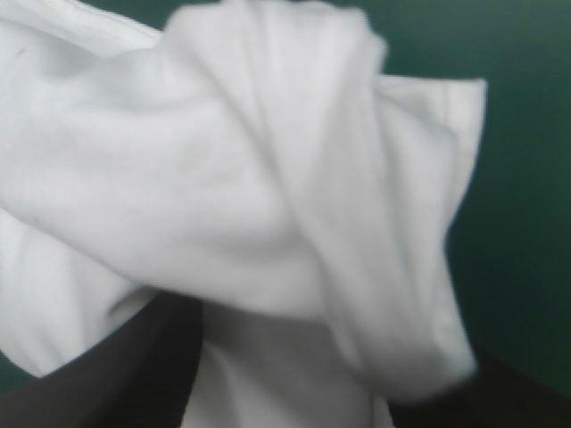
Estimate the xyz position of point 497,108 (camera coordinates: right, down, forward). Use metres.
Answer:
(0.048, -0.019, 0.101)

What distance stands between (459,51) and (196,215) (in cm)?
7.1

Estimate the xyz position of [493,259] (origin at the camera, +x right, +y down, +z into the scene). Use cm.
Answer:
(5.1, 1.6, 10.8)

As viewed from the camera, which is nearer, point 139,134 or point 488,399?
point 488,399

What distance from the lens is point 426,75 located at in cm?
10.7

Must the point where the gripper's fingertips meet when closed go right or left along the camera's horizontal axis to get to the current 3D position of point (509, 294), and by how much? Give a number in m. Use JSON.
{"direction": "right", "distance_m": 0.054}

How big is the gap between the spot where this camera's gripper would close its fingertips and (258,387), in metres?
0.026

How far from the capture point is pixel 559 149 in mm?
97

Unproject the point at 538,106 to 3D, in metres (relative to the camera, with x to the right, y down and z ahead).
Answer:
(0.055, -0.019, 0.097)

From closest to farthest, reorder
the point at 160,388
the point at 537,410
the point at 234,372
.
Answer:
the point at 537,410
the point at 160,388
the point at 234,372

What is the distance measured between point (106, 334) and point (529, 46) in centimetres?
12.6

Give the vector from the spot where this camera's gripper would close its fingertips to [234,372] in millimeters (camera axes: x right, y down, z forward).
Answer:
(-16, 20, 7)

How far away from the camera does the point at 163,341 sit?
0.090m

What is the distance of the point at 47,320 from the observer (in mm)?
133

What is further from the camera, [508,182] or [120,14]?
[120,14]

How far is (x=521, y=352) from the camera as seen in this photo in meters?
0.110

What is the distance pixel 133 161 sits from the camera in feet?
0.350

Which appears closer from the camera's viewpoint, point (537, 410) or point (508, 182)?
point (537, 410)

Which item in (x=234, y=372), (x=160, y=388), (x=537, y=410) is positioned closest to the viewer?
(x=537, y=410)

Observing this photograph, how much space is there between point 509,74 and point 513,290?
5.1cm

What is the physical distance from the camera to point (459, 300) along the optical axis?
0.376ft

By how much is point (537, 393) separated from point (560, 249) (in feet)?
0.142

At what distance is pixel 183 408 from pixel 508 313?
8.2 cm

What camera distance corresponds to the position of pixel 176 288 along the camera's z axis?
4.18 inches

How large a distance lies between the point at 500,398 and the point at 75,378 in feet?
0.219

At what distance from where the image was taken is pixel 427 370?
84 millimetres
